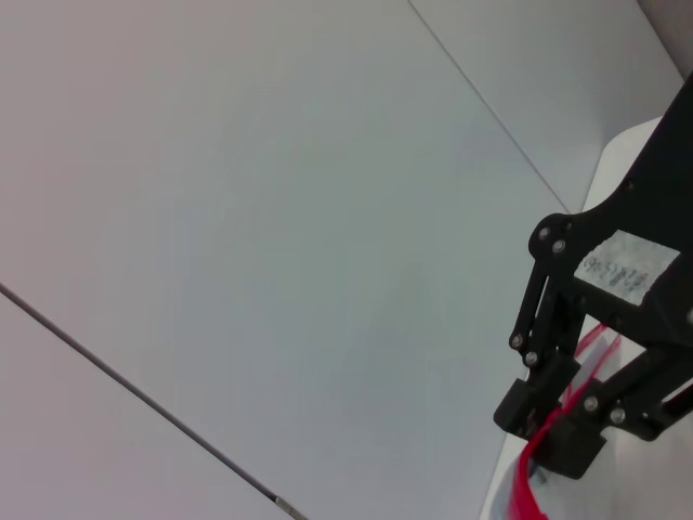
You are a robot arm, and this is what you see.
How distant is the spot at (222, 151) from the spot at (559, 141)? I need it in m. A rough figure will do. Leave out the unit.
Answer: 0.38
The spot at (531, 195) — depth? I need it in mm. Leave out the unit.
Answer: 599
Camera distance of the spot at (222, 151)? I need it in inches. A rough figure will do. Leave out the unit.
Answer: 15
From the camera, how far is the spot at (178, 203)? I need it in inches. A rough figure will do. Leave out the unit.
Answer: 15
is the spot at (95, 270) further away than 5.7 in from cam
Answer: yes
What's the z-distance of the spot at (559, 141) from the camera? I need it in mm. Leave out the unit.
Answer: 644
